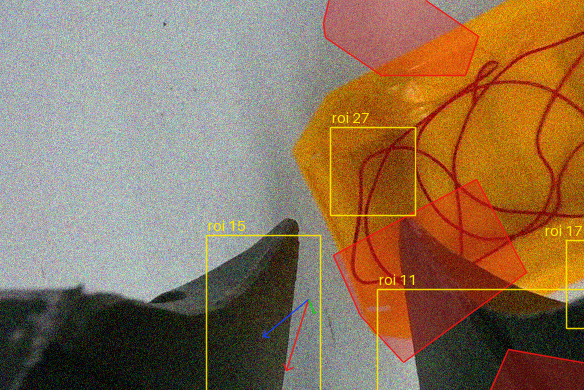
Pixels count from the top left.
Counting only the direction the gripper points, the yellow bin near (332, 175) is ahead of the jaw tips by 2 inches.
